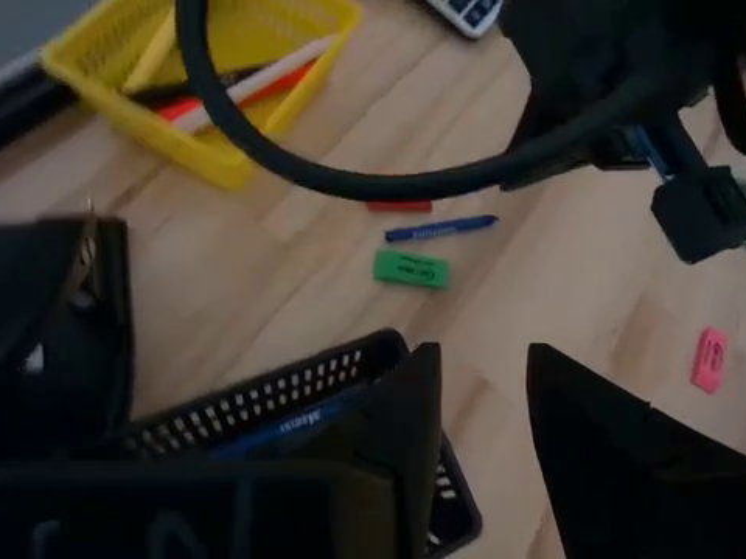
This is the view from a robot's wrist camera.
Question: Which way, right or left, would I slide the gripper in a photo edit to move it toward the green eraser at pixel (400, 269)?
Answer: left

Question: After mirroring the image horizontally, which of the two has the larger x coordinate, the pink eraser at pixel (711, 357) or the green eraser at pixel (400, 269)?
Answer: the green eraser

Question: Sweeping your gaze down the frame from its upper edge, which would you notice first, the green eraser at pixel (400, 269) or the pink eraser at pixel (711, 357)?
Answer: the green eraser

